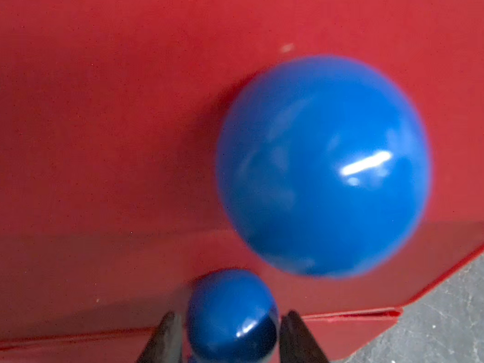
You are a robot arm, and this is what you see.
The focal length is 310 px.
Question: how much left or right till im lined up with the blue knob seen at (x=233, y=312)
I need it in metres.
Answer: right by 0.001

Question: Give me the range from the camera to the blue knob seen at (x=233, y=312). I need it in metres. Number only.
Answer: 0.090

